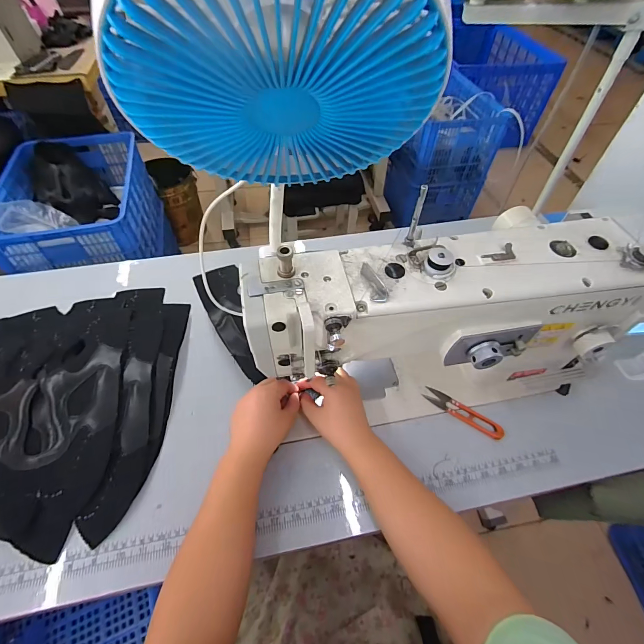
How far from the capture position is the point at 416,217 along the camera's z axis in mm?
358

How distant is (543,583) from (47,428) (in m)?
1.318

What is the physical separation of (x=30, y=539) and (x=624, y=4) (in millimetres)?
1003

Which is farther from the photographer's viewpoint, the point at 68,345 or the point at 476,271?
the point at 68,345

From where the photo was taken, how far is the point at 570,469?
0.486 metres

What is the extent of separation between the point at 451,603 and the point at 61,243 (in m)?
1.238

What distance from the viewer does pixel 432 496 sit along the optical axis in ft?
1.325

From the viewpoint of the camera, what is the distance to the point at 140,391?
1.637 ft

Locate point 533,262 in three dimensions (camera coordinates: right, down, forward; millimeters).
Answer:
(224, -63, 368)

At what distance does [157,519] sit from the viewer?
1.401 feet

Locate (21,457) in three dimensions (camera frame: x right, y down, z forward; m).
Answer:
(-0.373, 0.169, 0.431)

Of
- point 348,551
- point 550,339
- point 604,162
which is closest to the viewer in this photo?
point 550,339

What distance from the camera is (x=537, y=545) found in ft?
3.444

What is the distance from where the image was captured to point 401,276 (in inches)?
14.21

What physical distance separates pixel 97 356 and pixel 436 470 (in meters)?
0.520

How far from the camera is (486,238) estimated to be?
393mm

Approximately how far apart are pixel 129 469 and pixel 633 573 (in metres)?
1.456

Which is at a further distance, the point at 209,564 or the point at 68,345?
the point at 68,345

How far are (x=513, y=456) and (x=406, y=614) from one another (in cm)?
28.0

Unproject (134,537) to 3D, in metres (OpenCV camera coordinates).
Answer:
(-0.224, 0.258, 0.416)

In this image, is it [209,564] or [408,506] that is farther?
[408,506]

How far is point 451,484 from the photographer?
46.1cm

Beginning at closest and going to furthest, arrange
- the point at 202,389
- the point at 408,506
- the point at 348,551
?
the point at 408,506, the point at 202,389, the point at 348,551
